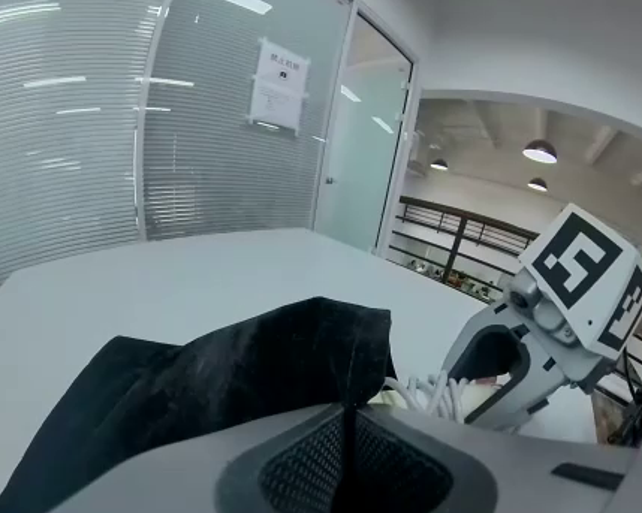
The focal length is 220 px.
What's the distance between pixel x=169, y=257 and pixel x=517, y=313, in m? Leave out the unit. 0.636
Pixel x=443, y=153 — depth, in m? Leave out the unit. 4.102
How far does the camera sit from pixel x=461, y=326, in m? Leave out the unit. 0.347
